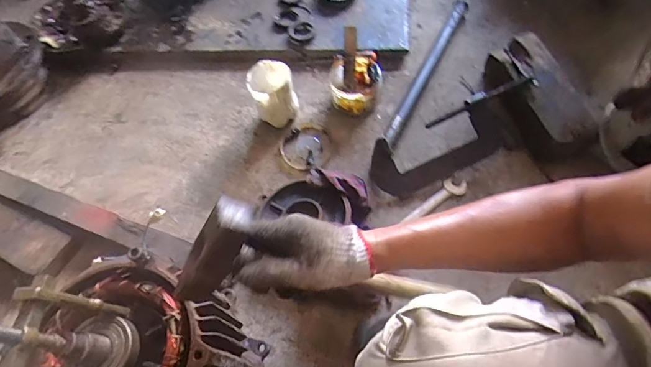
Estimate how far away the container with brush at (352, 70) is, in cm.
89.5
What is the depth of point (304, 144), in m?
0.861
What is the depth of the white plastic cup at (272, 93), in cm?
87.3
